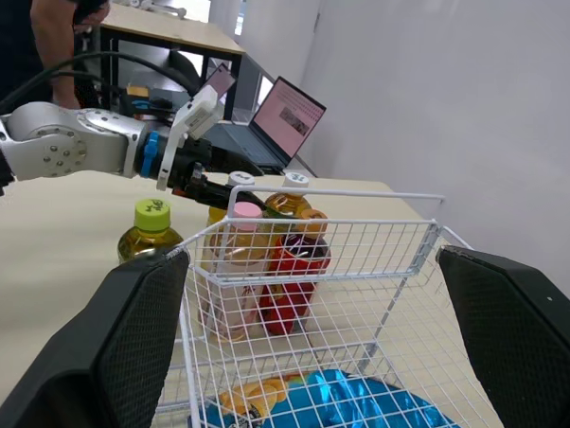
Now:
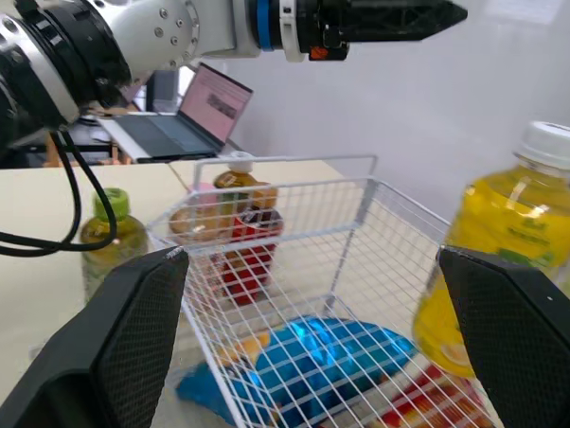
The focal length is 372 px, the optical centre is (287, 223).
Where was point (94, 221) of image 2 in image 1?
[133, 230]
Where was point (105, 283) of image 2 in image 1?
on the gripper
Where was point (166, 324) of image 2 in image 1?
on the gripper
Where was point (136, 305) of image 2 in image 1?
on the gripper
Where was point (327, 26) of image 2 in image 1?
moved
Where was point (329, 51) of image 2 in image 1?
moved
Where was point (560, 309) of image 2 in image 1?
on the gripper
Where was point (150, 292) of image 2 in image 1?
on the gripper
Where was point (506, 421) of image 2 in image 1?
on the gripper
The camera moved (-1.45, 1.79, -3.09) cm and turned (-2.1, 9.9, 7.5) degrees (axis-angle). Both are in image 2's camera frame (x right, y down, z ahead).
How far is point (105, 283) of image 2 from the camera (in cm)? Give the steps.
Match in image 1: it moves with the camera, so can't triangulate
Estimated depth ≈ 7.1 cm
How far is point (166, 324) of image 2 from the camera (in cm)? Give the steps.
Match in image 1: it moves with the camera, so can't triangulate
Estimated depth ≈ 8.4 cm
